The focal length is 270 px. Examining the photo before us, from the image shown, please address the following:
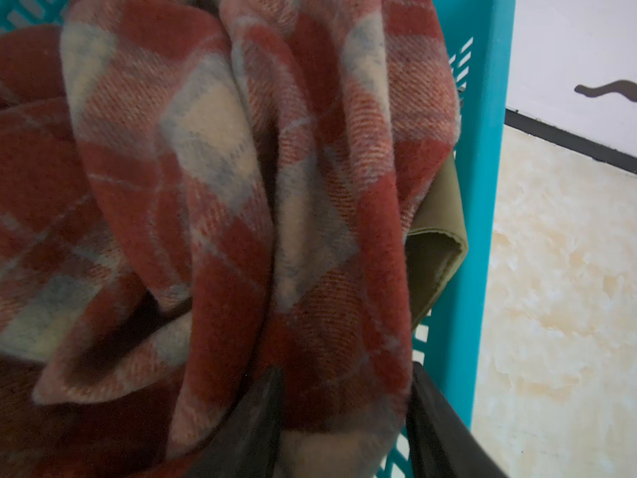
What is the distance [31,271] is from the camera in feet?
0.369

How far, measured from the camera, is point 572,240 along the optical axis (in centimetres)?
22.6

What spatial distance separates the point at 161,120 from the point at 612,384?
35.2cm

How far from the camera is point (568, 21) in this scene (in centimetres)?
20.0

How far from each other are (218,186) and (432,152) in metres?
0.071

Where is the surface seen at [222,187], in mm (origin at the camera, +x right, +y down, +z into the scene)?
(-29, -15, 85)

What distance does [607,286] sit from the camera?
22.0 centimetres

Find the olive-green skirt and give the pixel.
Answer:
[436, 232]

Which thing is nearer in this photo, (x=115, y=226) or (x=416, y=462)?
(x=416, y=462)

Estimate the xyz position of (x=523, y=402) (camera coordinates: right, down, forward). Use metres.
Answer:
(0.159, 0.118, 0.197)

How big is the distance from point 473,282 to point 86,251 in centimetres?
15.9

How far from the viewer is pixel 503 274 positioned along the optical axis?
21.4 cm

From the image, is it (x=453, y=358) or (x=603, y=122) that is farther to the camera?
(x=603, y=122)

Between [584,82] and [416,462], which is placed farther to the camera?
[584,82]

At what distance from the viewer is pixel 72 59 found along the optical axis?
10.4cm

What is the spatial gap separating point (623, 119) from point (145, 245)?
432 millimetres

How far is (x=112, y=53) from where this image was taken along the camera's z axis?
0.104 m

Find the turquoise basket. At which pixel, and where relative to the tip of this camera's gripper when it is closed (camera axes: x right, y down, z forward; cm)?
(487,166), offset (6.8, -7.8, 1.5)

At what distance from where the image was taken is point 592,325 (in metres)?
0.212
